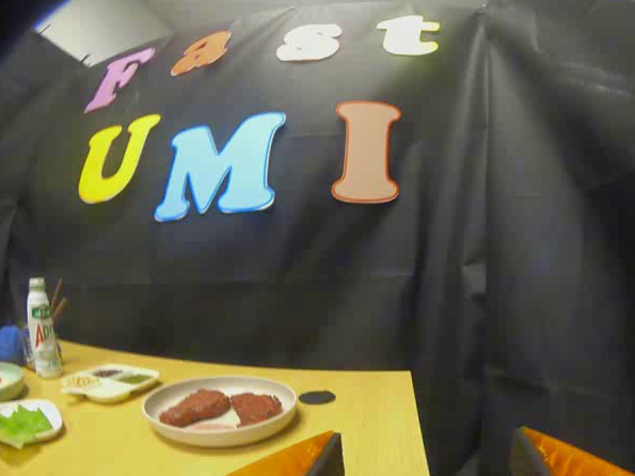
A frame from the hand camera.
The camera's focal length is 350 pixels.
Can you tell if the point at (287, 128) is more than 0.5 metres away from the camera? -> yes
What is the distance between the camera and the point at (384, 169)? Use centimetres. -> roughly 74.6 centimetres
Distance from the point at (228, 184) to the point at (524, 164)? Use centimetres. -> roughly 65.0 centimetres
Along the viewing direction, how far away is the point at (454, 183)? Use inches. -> roughly 26.9 inches
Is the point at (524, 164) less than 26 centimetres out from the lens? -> no
